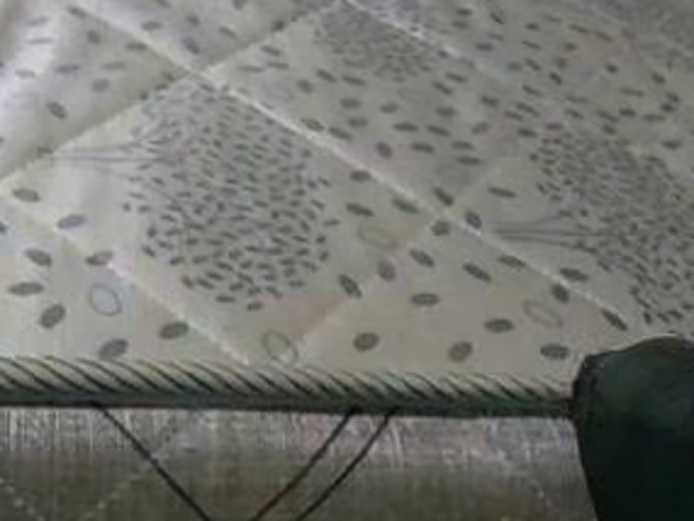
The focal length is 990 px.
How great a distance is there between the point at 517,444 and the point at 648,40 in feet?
0.85

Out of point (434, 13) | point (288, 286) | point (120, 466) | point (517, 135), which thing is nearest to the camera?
point (120, 466)

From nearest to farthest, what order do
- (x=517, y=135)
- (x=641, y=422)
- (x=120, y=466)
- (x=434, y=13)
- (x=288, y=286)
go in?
1. (x=641, y=422)
2. (x=120, y=466)
3. (x=288, y=286)
4. (x=517, y=135)
5. (x=434, y=13)

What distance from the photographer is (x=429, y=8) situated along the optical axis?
43.1 centimetres

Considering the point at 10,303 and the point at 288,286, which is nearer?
the point at 10,303

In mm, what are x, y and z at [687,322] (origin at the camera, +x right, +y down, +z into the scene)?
(100, 19, 317)

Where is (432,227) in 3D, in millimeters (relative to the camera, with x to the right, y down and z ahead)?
(25, -10, 317)

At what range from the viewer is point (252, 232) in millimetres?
290

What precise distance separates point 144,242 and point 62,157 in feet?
0.14

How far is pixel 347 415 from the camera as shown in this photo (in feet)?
0.83

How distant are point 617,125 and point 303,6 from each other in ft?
0.42

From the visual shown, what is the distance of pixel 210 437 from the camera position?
9.37 inches

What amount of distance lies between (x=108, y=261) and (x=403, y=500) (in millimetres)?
100

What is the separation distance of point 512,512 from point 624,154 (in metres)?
0.17

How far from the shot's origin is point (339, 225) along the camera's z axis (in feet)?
1.00

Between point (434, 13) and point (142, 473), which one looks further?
point (434, 13)

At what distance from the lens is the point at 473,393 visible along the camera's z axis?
26.9 cm

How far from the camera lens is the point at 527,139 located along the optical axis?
1.221 ft

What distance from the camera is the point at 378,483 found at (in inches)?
9.96

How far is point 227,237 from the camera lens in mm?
285

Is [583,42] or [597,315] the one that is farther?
[583,42]

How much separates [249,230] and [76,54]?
3.89 inches

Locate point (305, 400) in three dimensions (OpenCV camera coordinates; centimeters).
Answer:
(-1.1, 3.6, 25.1)
